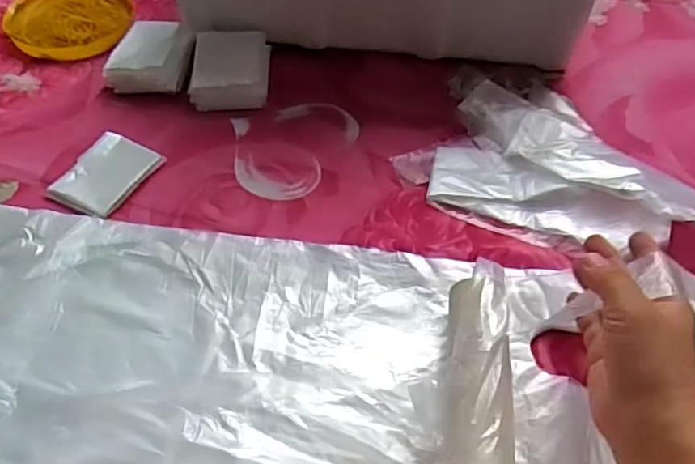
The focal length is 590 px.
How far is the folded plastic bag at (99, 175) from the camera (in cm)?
51.2
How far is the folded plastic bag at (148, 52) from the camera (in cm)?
58.2
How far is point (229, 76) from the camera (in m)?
0.565
